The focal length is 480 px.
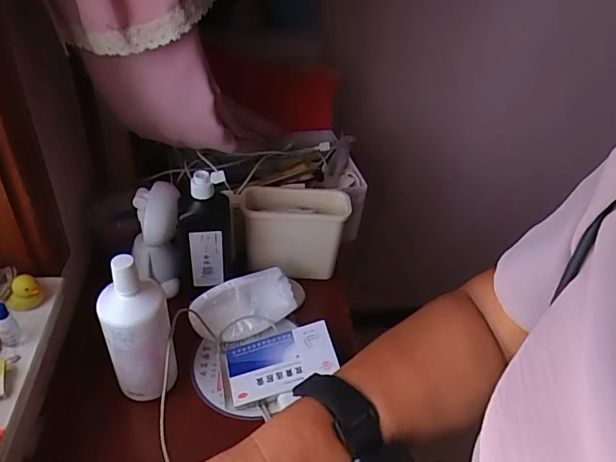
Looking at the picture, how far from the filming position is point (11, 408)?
415mm

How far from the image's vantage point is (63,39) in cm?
52.4

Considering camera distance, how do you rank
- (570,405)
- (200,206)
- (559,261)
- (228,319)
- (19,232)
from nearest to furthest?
(570,405), (559,261), (19,232), (200,206), (228,319)

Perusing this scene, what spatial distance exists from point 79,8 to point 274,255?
1.317ft

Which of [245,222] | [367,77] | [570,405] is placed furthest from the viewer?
[367,77]

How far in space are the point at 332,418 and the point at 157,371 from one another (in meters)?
0.322

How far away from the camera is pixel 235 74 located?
3.117 ft

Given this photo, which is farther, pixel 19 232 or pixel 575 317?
pixel 19 232

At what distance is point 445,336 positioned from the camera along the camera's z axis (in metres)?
0.315

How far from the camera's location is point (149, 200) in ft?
2.011

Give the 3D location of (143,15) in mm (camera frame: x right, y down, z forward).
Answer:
(-160, -209, 461)

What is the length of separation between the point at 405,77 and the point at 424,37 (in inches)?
3.41

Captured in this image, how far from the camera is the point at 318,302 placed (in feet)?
3.213

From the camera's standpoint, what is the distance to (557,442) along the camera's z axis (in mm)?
179

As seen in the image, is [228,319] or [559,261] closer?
[559,261]

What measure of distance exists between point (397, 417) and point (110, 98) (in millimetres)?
521

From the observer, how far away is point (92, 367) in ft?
2.045

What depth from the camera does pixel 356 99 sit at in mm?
895

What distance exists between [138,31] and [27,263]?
27.5 centimetres

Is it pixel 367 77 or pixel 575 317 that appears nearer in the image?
pixel 575 317

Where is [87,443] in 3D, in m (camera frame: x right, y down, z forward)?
(-0.262, 0.253, 0.564)

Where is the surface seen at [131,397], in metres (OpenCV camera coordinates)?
(-0.206, 0.194, 0.555)

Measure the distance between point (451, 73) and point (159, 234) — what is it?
2.508ft
